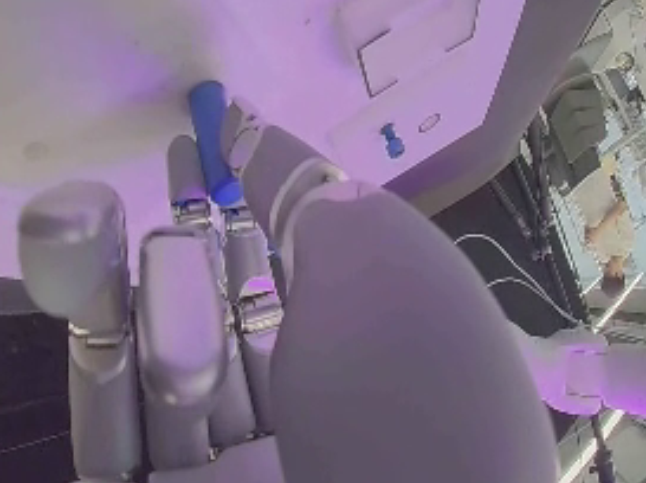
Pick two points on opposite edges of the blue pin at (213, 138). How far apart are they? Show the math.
True span ~ 5.0 cm
Edges: (204, 81), (226, 210)
Apparent span = sqrt((226 - 204)**2 + (210 - 81)**2) = 131 px
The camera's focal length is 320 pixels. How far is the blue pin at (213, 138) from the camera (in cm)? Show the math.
Distance = focal length * true span / apparent span = 320 * 5.0 / 131 = 12.2 cm
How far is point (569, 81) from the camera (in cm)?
144.3
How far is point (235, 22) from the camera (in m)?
0.118
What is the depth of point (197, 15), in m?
0.108
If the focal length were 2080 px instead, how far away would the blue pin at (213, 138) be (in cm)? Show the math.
Distance = focal length * true span / apparent span = 2080 * 5.0 / 131 = 79.4 cm
